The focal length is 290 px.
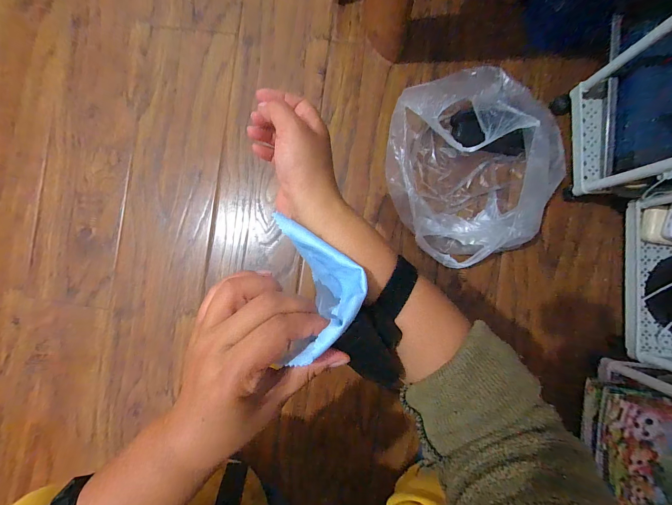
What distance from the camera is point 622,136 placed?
47.5cm

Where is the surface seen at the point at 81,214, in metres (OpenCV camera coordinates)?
(-0.558, -0.083, 0.642)

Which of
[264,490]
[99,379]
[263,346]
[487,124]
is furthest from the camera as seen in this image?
[99,379]

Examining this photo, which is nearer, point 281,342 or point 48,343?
point 281,342

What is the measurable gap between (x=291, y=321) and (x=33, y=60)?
94.5cm

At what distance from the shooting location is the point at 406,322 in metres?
0.235

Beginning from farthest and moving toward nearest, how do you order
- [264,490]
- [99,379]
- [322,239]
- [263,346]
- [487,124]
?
[99,379] > [264,490] > [487,124] > [322,239] > [263,346]

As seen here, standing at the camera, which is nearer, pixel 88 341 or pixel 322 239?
pixel 322 239

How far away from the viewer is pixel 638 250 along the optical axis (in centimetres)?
54.1

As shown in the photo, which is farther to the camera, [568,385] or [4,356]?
[4,356]

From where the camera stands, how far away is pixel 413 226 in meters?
0.538

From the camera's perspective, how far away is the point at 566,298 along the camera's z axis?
0.572m

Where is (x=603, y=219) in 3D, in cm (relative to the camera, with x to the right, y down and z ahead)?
(50.4, -6.2, 55.3)

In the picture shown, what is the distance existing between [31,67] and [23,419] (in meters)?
0.787

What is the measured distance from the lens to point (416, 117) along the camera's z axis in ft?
1.834

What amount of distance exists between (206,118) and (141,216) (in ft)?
0.833

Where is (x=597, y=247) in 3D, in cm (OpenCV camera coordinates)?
(50.7, -1.1, 56.8)

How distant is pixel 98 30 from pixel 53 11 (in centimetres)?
12.9

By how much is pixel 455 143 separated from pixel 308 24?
1.338ft

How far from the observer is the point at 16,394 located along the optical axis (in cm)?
65.2

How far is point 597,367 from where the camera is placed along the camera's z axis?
1.737 ft

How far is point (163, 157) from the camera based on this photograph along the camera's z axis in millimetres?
631

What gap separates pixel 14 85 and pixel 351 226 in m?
0.927
